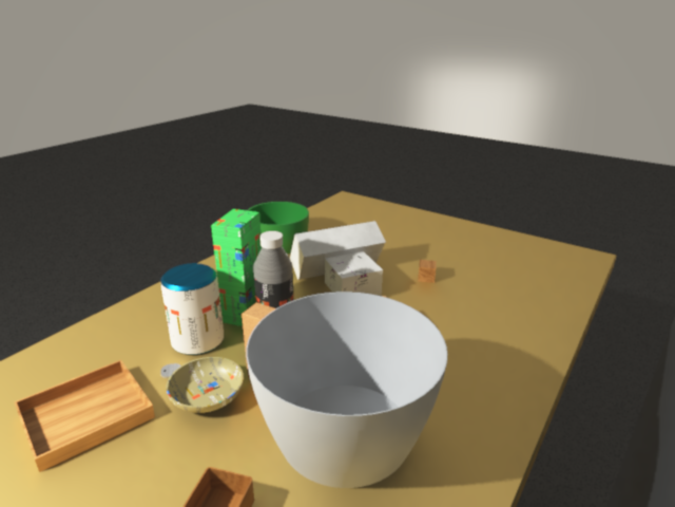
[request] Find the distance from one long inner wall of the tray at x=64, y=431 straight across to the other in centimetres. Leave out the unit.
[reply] 10
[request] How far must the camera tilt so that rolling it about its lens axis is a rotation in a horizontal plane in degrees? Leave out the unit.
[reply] 63
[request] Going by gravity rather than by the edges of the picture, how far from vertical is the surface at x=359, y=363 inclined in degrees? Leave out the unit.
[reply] 17
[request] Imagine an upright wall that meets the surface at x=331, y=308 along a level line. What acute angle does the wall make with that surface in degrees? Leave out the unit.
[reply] 7
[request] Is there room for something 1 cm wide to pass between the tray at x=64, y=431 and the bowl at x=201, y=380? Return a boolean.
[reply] true
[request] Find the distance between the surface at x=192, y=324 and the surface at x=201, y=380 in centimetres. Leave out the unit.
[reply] 8
